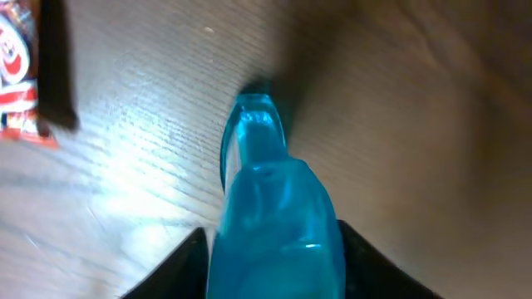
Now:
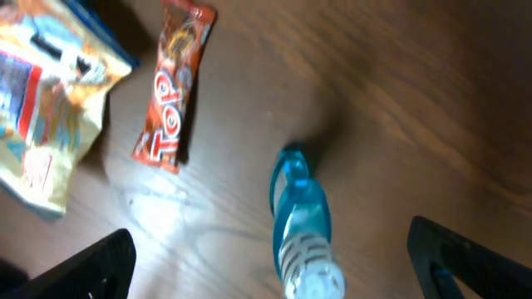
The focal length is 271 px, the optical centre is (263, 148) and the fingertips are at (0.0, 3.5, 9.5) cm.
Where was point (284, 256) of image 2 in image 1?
out of view
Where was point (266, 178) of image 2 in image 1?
[215, 139]
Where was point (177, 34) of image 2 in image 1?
out of view
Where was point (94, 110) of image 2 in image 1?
out of view
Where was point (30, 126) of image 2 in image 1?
out of view
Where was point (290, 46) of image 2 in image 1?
out of view
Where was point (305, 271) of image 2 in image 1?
out of view
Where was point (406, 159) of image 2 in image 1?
[433, 98]
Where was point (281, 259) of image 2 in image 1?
out of view
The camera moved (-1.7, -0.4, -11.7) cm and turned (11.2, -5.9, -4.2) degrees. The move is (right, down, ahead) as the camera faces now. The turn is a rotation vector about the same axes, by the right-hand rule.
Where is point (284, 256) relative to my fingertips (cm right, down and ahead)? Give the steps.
In image 1: out of view, so can't triangulate
Depth ≈ 15.4 cm
Right of the camera = (x - centre x) × depth / focal length = (284 - 263) × 15.4 / 271 = 1.2 cm
Down from the camera = (y - centre y) × depth / focal length = (256 - 148) × 15.4 / 271 = 6.1 cm
From the fingertips = (right, down, depth) - fingertips = (1.2, 6.1, 15.4) - (0.0, 3.5, 9.5) = (1.2, 2.6, 5.9) cm
If I closed now, would that point be between the fingertips? no
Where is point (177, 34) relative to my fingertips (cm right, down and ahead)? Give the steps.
In image 1: out of view, so can't triangulate
Depth ≈ 25.3 cm
Right of the camera = (x - centre x) × depth / focal length = (177 - 263) × 25.3 / 271 = -8.0 cm
Down from the camera = (y - centre y) × depth / focal length = (34 - 148) × 25.3 / 271 = -10.6 cm
From the fingertips = (right, down, depth) - fingertips = (-8.0, -10.6, 25.3) - (0.0, 3.5, 9.5) = (-8.0, -14.1, 15.8) cm
If I closed now, would that point be between the fingertips? no
